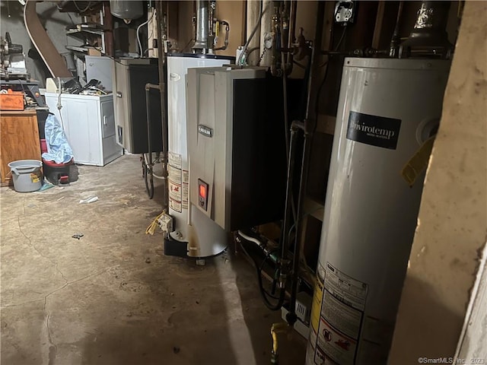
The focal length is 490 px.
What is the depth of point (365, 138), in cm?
153.3
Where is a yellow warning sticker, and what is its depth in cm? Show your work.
Position in the image: (317, 300)
Endpoints: (314, 331), (320, 265)
Apparent span = sqrt((320 - 314)^2 + (331 - 265)^2) = 66 px
Actual span: about 24.2 cm
Depth = focal length * actual span / apparent span = 490 * 24.2 / 66 = 179.7 cm
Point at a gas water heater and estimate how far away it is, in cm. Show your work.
Position in the image: (178, 172)
Endpoints: (181, 55), (190, 255)
Apparent span = sqrt((190 - 181)^2 + (255 - 55)^2) = 200 px
Actual span: about 113.0 cm
Depth = focal length * actual span / apparent span = 490 * 113.0 / 200 = 276.9 cm
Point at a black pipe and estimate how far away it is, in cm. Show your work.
Position in the image: (288, 202)
Endpoints: (284, 272), (293, 129)
Apparent span = sqrt((293 - 284)^2 + (272 - 129)^2) = 143 px
Actual span: about 65.0 cm
Depth = focal length * actual span / apparent span = 490 * 65.0 / 143 = 222.7 cm
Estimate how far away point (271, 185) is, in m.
2.349
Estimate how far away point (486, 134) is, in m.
1.175
